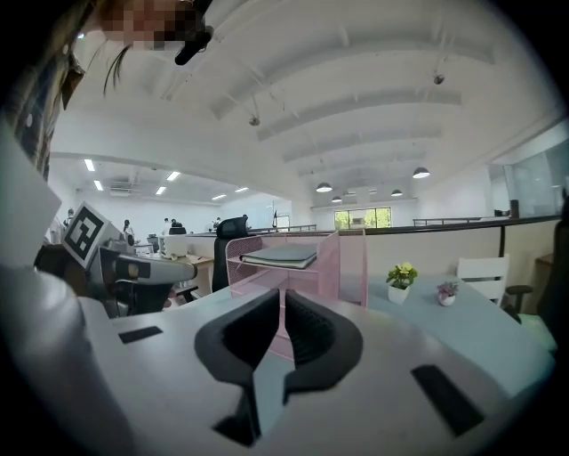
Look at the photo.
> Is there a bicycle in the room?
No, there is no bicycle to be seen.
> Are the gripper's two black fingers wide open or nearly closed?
The gripper is nearly closed, with only a narrow gap between its fingertips.
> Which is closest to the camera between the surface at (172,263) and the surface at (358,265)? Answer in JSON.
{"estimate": "surface at (172,263)"}
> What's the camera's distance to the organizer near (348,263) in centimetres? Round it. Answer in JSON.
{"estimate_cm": 68}
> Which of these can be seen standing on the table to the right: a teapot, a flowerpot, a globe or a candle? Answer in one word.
Flowerpot
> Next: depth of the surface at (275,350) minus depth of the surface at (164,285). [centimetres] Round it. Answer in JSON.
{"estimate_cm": 14}
